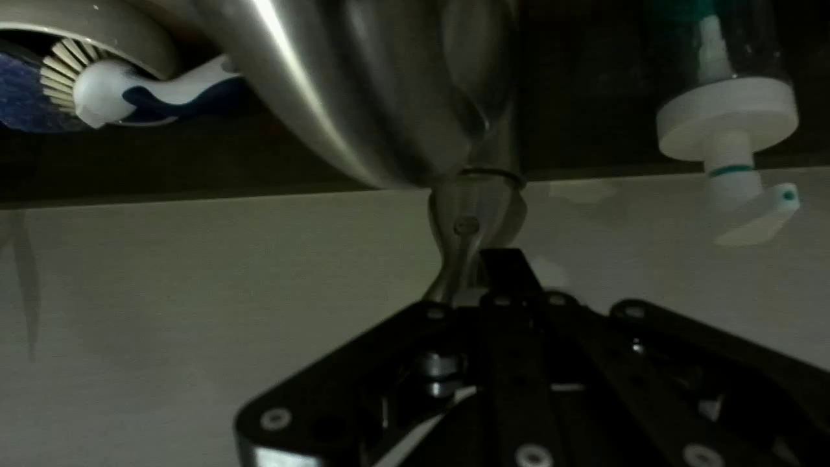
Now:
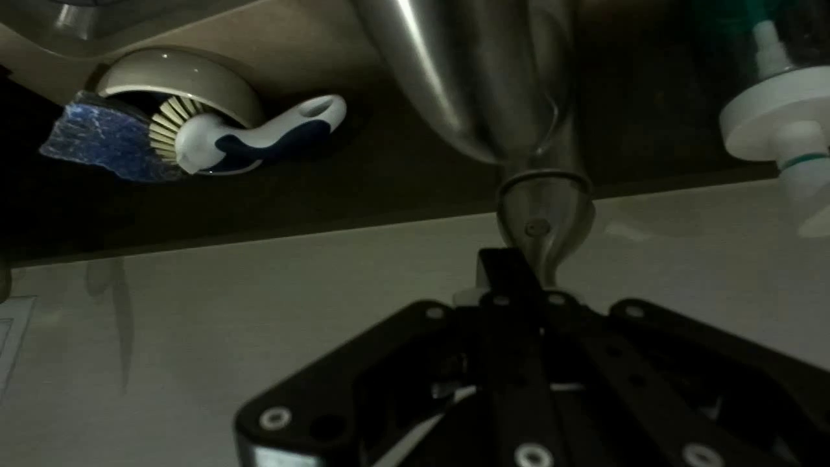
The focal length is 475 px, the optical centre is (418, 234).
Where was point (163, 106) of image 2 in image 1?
[57, 48]
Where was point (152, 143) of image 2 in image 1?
[44, 90]
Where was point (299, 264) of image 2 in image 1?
[224, 229]
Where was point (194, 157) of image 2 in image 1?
[98, 108]
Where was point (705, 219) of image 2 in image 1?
[635, 209]
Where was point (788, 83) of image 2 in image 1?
[726, 93]
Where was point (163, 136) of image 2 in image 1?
[58, 83]
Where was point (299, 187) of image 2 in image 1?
[224, 146]
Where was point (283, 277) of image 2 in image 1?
[206, 243]
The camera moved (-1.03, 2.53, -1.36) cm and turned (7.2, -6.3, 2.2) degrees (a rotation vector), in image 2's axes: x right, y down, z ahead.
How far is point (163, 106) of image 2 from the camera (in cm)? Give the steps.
Match in image 1: (57, 48)
Lens distortion: small
Without the rotation = (57, 48) rotated by (-7.2, 6.3, -2.2) degrees = (139, 136)
Parallax in y = 136 - 106 = 30 px
Pixels from centre = 136 - 234 = -98 px
Depth = (focal length × move down - pixels from centre × move ahead) / parallax = (475 × 2.53 - (-98) × (-1.36)) / 30 = (1201.75 - 133.28) / 30 = 1068.47 / 30 = 35.6 cm
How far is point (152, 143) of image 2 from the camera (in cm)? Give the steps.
Match in image 1: (44, 90)
Lens distortion: small
Without the rotation = (44, 90) rotated by (-7.2, 6.3, -2.2) degrees = (127, 173)
Parallax in y = 173 - 143 = 30 px
Pixels from centre = 173 - 234 = -61 px
Depth = (focal length × move down - pixels from centre × move ahead) / parallax = (475 × 2.53 - (-61) × (-1.36)) / 30 = (1201.75 - 82.96) / 30 = 1118.79 / 30 = 37.3 cm
